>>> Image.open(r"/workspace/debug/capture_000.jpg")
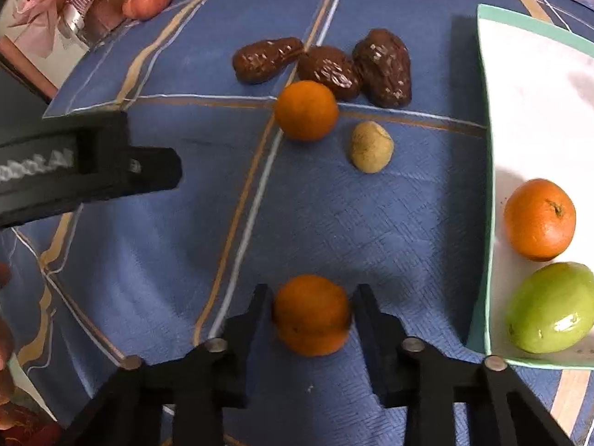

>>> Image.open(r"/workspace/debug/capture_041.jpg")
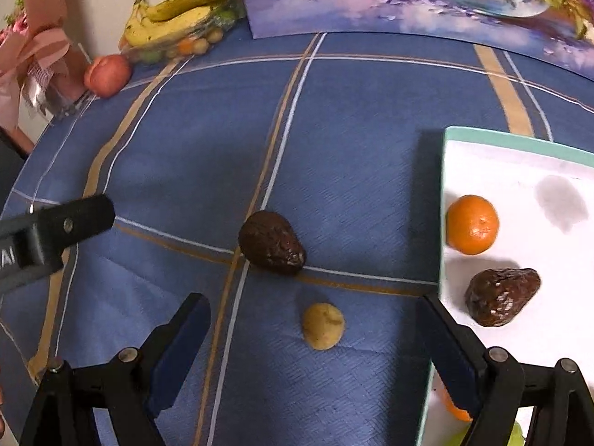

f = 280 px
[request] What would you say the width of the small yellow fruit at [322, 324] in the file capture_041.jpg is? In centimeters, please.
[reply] 2.4cm
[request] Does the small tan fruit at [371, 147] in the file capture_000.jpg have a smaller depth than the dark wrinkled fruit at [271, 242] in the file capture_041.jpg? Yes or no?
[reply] yes
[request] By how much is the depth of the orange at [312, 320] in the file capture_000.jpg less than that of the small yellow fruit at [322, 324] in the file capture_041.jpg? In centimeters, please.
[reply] 3.8cm
